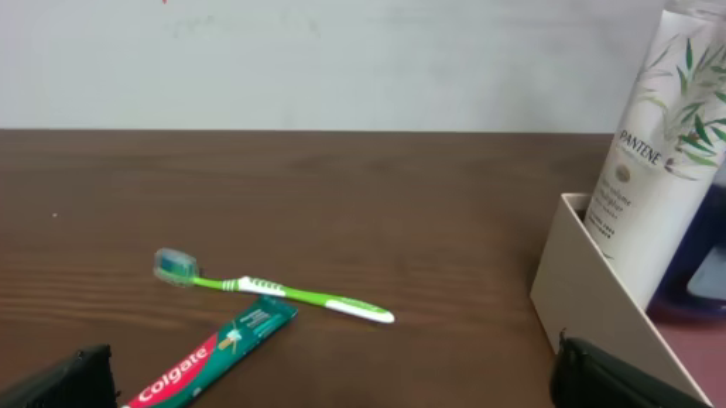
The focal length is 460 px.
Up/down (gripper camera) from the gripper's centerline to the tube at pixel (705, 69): up
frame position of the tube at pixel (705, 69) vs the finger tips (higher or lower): higher
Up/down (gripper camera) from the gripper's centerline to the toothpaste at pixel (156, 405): down
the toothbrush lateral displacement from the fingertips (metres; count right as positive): -0.117
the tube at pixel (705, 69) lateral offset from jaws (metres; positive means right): 0.175
